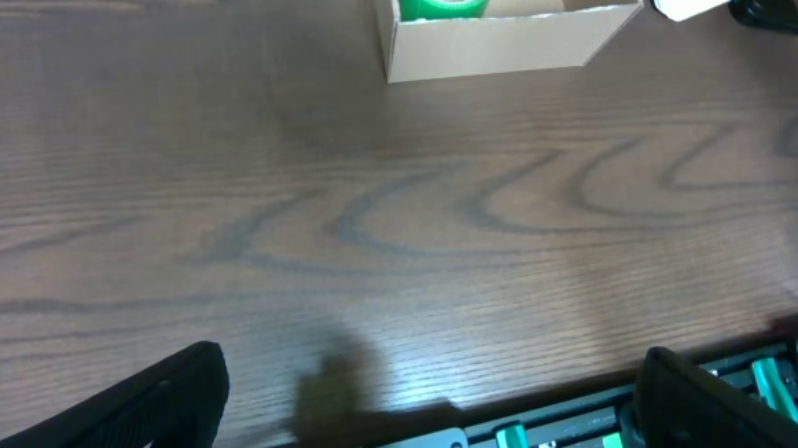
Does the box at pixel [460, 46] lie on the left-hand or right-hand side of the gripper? right
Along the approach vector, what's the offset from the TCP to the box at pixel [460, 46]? 0.298 metres
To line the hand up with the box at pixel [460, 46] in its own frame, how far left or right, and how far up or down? right 0.024 metres / up 0.035 metres
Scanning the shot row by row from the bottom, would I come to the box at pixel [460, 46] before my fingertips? no
